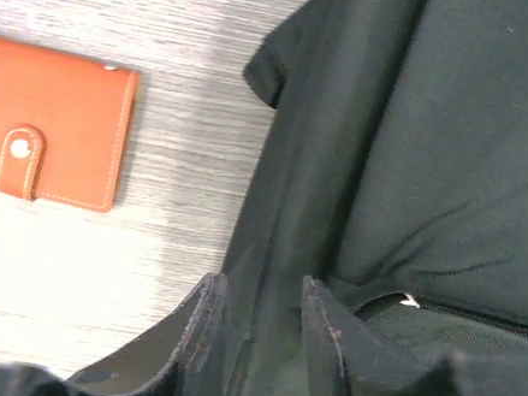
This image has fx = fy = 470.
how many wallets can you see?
just one
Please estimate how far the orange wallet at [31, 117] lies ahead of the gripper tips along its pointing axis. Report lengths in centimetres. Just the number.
12.8
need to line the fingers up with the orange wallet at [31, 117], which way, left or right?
left
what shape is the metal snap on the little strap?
round
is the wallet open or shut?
the wallet is shut, with its strap snapped down.
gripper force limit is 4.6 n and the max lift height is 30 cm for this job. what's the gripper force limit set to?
the gripper force limit is 4.6 n.
